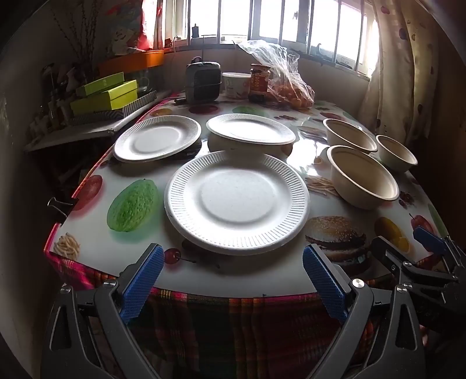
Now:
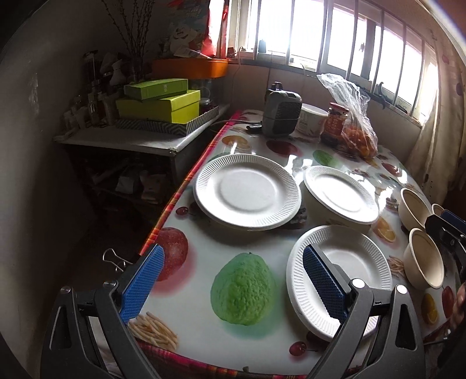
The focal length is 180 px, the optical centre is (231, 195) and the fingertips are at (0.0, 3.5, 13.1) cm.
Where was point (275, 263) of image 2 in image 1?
[163, 183]
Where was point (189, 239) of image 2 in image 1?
[104, 179]
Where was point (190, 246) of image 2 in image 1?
[103, 183]
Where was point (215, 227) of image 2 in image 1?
[124, 167]
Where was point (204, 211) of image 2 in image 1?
[117, 158]
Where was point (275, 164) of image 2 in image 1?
[182, 117]
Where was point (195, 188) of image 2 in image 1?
[114, 146]
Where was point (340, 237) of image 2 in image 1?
[236, 158]
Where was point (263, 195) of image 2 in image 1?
[167, 140]
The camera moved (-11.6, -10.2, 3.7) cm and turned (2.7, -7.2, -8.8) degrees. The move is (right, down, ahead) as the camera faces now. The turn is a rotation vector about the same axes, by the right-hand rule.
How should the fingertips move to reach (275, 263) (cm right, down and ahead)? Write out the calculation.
Match in image 1: (163, 183)
Lens distortion: too large to triangulate
Depth by eye ≈ 20.9 cm
Right of the camera ≈ 5.5 cm
Down from the camera ≈ 8.4 cm
Offset = (right, down, depth) − fingertips = (5.5, 8.4, 20.9) − (0.0, 3.5, 13.1) = (5.5, 4.9, 7.8) cm
Between the fingers? no
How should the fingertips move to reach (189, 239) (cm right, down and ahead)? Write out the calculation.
Match in image 1: (104, 179)
Lens distortion: too large to triangulate
Depth by eye ≈ 22.8 cm
Right of the camera ≈ -5.6 cm
Down from the camera ≈ 5.7 cm
Offset = (right, down, depth) − fingertips = (-5.6, 5.7, 22.8) − (0.0, 3.5, 13.1) = (-5.6, 2.2, 9.7) cm
Between the fingers? no
